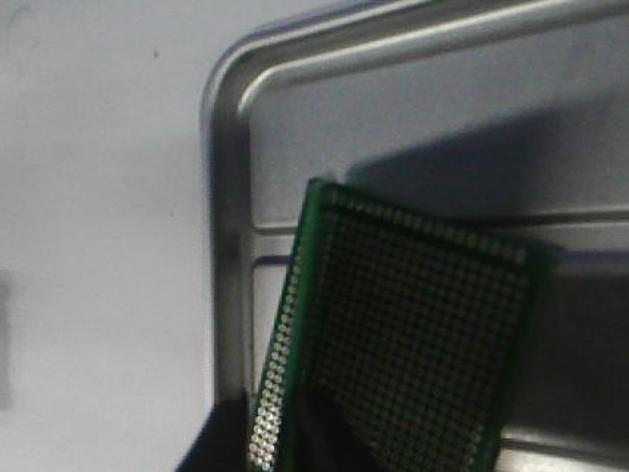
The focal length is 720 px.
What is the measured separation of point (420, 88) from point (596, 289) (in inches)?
2.16

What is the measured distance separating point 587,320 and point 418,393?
38 mm

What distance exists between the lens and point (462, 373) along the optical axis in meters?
0.150

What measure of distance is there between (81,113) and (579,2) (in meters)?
0.159

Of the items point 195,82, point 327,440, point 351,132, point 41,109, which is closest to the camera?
point 327,440

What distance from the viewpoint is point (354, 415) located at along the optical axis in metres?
0.166

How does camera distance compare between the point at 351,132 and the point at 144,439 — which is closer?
the point at 351,132

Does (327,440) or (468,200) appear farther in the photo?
(468,200)

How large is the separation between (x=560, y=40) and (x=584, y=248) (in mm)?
39

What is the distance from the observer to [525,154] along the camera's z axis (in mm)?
145

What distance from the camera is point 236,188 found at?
188 millimetres

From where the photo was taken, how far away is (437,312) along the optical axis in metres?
0.154

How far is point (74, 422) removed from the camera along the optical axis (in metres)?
0.237

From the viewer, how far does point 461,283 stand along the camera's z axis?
15.1 cm

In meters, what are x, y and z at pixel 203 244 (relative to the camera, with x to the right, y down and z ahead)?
(-0.031, 0.002, 0.202)

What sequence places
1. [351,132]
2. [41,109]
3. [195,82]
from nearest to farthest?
[351,132]
[195,82]
[41,109]

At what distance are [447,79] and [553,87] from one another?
2.2cm

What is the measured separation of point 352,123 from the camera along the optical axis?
16.9cm

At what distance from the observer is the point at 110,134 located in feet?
0.743

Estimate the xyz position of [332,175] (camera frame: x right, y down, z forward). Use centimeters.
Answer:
(0.4, -1.4, 17.2)

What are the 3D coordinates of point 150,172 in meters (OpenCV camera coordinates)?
(-0.050, -0.019, 0.215)

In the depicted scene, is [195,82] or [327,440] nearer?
[327,440]

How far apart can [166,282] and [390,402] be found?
0.082m
